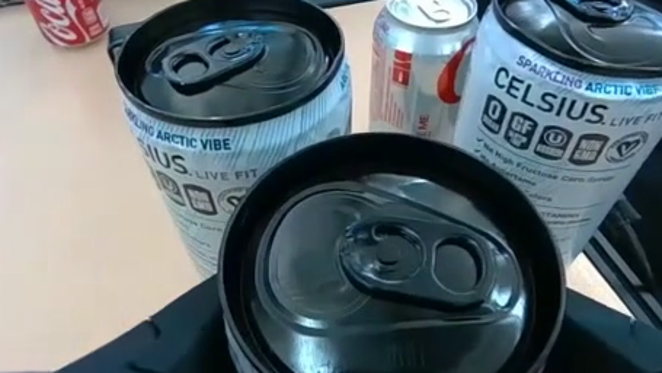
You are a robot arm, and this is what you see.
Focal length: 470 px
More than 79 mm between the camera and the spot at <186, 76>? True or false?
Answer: True
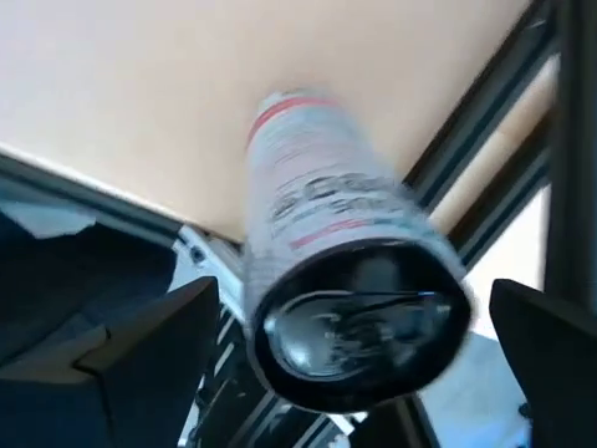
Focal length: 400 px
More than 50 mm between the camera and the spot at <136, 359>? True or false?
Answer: True
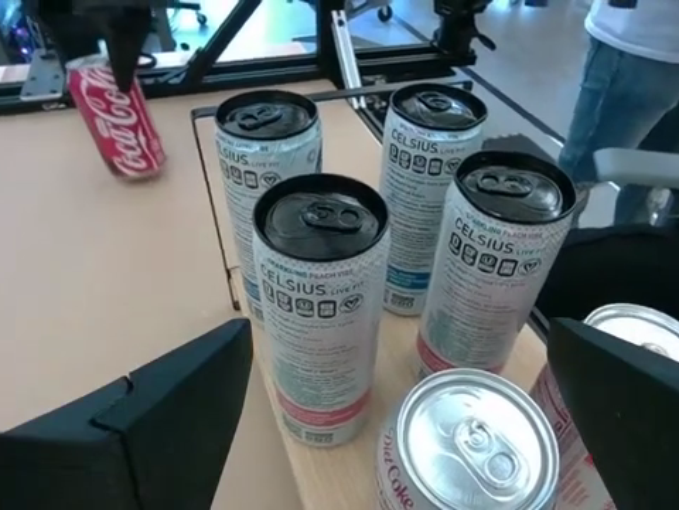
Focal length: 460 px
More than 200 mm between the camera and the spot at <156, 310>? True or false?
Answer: True
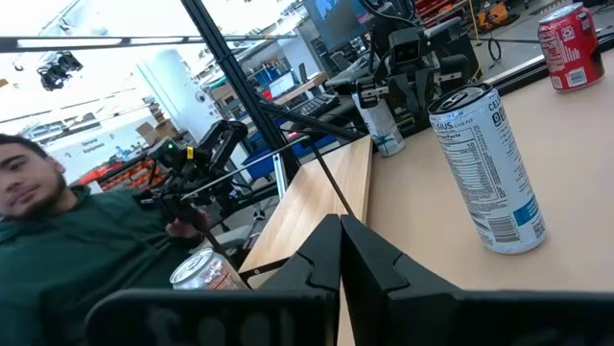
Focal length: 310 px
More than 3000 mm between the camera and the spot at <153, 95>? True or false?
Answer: True
